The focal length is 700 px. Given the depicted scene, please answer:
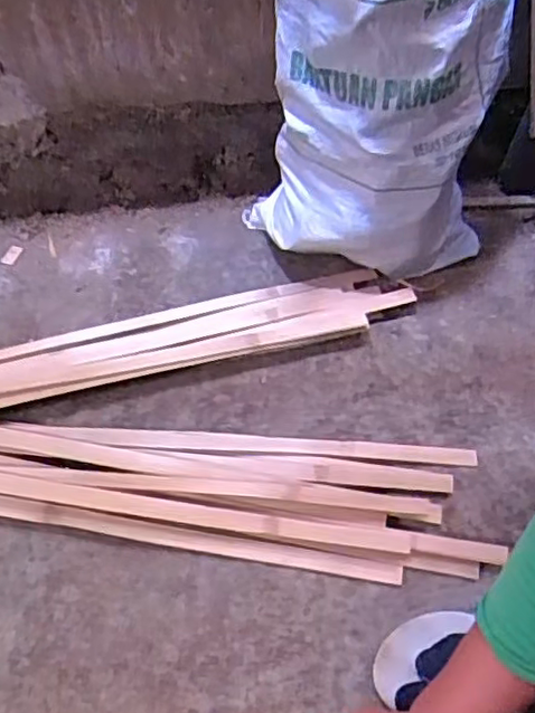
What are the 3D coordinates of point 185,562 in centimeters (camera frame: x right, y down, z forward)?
(-8.6, 21.7, 73.0)

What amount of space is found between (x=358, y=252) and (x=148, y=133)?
337mm

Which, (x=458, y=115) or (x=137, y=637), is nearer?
(x=137, y=637)

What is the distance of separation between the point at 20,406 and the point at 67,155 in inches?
14.64

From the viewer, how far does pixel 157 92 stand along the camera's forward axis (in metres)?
0.948

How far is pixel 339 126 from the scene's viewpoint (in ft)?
2.604

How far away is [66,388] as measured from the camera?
834 millimetres

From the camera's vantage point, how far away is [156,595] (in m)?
0.714

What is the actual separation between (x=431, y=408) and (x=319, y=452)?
0.503ft

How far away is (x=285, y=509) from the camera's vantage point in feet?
2.423

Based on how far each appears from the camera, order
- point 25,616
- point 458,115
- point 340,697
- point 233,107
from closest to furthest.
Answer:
point 340,697, point 25,616, point 458,115, point 233,107

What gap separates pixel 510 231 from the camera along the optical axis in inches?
40.28

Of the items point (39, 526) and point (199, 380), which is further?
point (199, 380)

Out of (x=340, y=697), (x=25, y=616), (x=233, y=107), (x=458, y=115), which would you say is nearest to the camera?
(x=340, y=697)

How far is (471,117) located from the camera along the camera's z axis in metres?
0.815

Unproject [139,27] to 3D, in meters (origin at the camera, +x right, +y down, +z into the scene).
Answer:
(-0.156, -0.400, 0.879)

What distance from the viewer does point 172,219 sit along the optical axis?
3.490ft

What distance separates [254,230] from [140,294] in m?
0.195

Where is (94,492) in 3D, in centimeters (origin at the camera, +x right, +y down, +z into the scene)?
(-18.5, 14.6, 75.0)

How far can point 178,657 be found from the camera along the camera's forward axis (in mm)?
674

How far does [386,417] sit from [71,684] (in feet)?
1.457

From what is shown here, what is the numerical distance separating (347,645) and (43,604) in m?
0.313
